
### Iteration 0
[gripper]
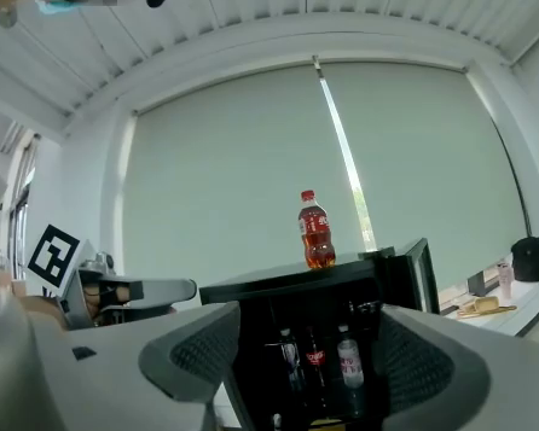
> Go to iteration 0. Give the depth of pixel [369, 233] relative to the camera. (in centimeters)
98

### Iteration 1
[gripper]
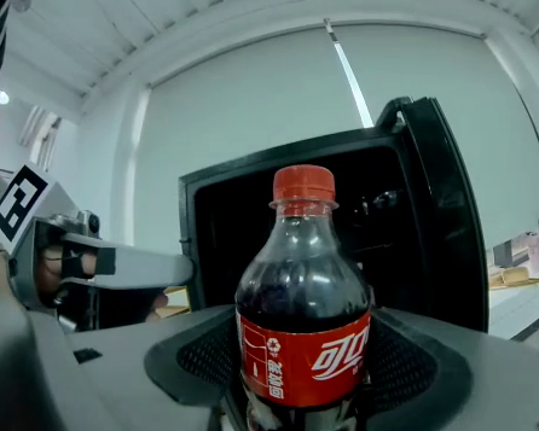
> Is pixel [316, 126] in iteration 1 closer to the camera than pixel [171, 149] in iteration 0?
Yes.

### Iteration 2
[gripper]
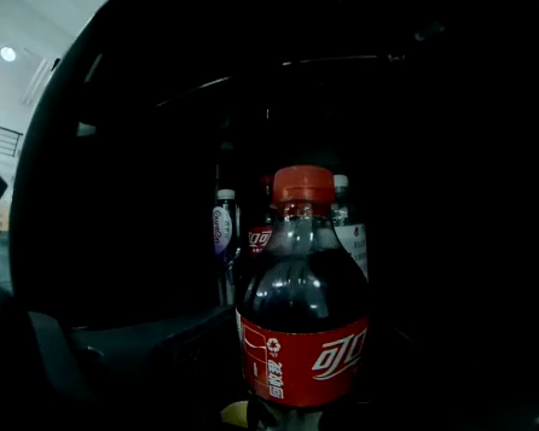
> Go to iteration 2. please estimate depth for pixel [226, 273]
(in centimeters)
31
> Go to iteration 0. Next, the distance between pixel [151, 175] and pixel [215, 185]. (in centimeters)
59
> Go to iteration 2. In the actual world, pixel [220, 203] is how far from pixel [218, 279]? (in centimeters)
13
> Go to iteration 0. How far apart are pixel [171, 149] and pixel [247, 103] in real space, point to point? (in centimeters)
67
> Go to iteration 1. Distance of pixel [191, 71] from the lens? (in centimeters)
136
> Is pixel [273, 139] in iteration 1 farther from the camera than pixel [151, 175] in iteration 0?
No.
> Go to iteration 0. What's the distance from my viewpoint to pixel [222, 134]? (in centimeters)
127
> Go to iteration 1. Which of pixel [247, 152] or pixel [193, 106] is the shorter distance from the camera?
pixel [247, 152]
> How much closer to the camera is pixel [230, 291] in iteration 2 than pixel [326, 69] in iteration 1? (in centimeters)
70
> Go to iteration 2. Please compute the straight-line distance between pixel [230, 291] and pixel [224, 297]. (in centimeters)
2
